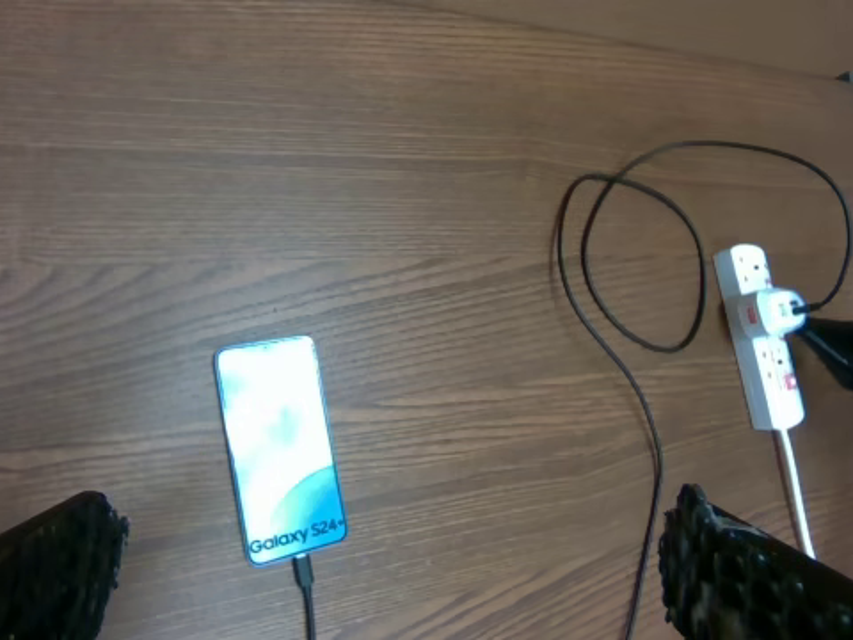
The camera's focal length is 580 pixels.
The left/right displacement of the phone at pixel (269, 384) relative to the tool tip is 97 mm to the left.
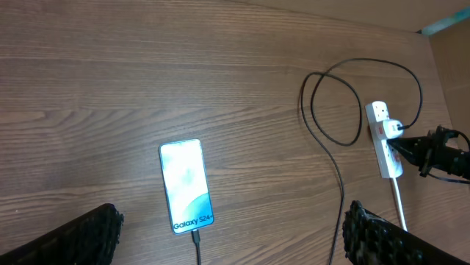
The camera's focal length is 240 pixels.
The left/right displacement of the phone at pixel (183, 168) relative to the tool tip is 93 mm to the left.
